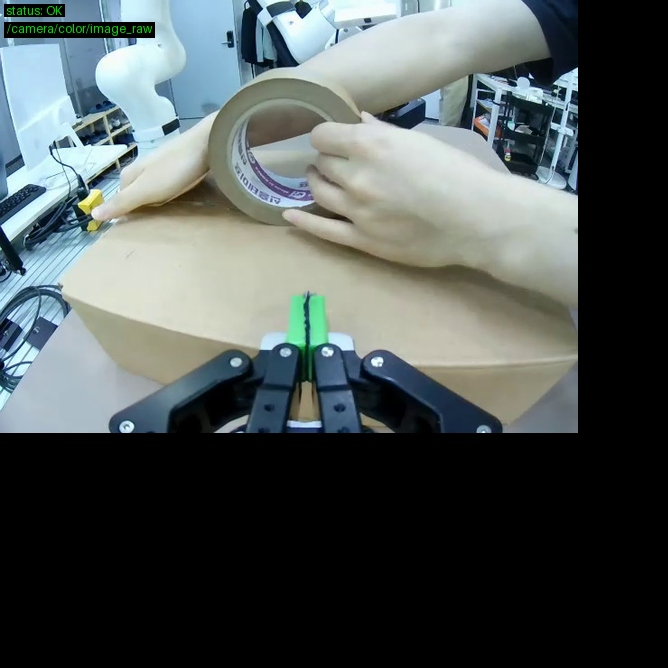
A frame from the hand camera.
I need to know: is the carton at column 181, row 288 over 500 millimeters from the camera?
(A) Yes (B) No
B
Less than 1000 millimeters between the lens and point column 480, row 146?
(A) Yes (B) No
A
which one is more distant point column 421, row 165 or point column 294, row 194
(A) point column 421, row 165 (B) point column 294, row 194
B
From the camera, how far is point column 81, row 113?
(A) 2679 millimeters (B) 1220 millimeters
A
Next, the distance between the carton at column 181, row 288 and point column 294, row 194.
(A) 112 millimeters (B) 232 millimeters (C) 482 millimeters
A
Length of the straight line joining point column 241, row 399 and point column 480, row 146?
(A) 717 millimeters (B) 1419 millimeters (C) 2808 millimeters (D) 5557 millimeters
A
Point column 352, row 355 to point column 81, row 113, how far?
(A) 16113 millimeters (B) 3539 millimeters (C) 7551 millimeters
B
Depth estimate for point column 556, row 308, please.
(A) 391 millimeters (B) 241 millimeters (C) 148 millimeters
C
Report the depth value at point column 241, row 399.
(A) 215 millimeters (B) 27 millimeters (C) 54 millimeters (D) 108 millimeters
D
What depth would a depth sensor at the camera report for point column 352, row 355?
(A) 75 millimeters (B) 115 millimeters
B
